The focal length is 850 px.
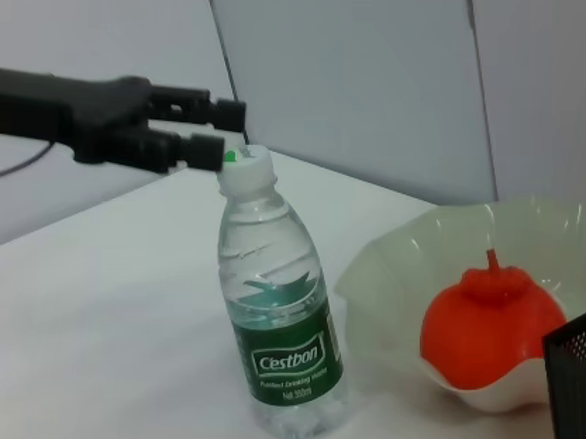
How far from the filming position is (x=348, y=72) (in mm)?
825

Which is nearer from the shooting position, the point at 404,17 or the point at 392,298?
the point at 392,298

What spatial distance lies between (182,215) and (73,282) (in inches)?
5.58

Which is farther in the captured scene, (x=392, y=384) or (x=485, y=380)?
(x=392, y=384)

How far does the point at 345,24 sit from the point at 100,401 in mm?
409

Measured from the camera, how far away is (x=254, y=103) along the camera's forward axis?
1.00 metres

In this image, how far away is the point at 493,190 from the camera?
728 millimetres

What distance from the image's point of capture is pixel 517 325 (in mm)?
489

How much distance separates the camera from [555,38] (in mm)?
604

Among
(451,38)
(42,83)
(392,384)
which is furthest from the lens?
(451,38)

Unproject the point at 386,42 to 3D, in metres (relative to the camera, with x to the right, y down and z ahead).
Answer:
(0.084, -0.159, 0.761)

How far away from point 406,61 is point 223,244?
33.3 cm

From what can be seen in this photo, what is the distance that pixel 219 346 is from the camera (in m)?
0.64

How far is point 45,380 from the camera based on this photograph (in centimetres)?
64.9

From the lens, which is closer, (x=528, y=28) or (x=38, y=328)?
(x=528, y=28)

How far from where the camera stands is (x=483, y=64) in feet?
2.21

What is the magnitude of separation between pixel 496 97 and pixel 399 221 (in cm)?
14.8

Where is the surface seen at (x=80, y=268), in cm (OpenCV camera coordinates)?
(-20.3, 4.6, 82.1)

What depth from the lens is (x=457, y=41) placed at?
68.8cm

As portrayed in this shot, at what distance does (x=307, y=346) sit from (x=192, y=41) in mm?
576

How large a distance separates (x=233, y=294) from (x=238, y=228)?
1.58 inches

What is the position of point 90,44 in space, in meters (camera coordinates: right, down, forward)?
(-0.220, -0.191, 0.923)

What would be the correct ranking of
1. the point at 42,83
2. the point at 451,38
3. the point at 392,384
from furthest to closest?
the point at 451,38, the point at 392,384, the point at 42,83
